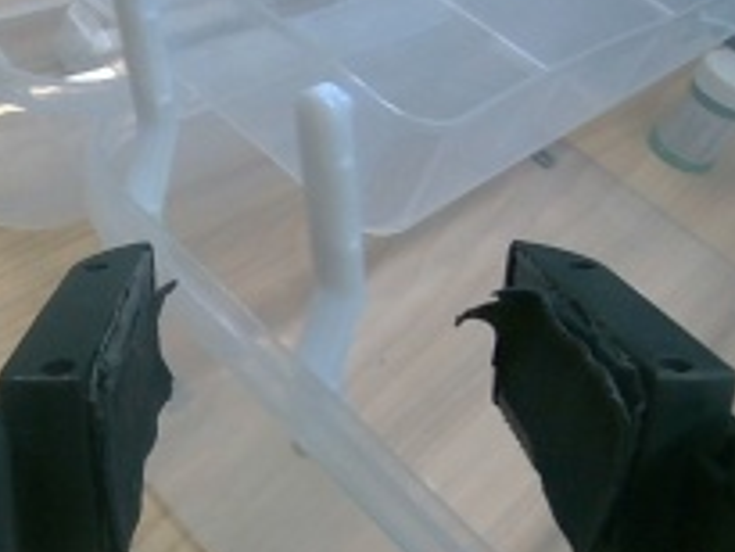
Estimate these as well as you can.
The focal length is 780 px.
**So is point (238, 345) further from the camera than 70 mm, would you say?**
Yes.

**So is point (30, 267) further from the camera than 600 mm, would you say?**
No.

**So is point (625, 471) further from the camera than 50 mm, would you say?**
Yes.

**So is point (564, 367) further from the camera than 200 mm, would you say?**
No.

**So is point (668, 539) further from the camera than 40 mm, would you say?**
Yes.

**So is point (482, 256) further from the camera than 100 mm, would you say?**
Yes.

